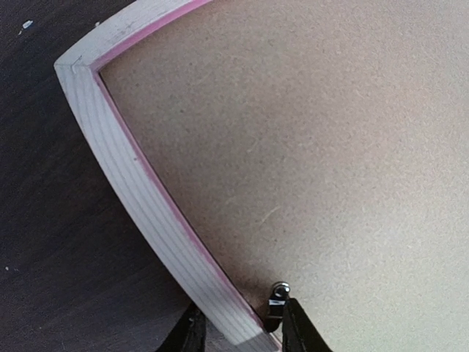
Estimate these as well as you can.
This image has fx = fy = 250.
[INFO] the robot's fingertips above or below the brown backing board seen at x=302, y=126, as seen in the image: below
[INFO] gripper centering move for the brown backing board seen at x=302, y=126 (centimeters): right by 2.1 / up by 7.0
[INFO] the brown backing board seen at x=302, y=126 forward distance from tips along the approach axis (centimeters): 2.5
